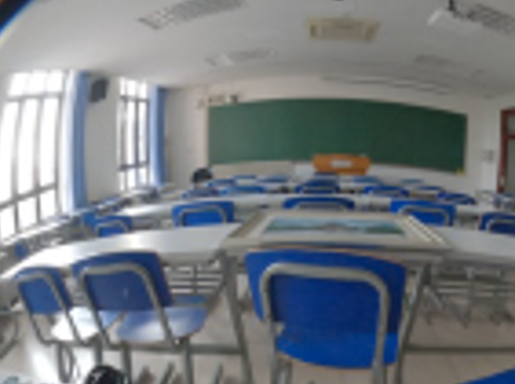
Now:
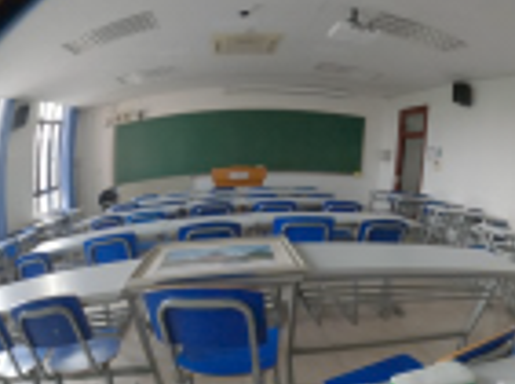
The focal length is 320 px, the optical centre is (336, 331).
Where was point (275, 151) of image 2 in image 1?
[377, 143]
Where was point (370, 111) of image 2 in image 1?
[472, 109]
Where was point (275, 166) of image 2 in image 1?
[377, 158]
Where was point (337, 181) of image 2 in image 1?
[441, 177]
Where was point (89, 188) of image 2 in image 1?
[181, 166]
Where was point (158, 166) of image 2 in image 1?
[255, 150]
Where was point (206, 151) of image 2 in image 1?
[305, 138]
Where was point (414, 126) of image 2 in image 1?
out of view
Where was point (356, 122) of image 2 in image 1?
[458, 119]
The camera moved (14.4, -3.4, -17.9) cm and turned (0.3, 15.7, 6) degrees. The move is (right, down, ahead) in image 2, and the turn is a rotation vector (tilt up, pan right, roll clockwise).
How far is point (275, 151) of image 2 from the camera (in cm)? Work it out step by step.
Same point in image 1: (377, 143)
Lens distortion: too large to triangulate
Depth by eye ≈ 600.7 cm
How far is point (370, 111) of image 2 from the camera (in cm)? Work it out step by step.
Same point in image 1: (472, 109)
Lens distortion: too large to triangulate
Depth by eye ≈ 614.7 cm
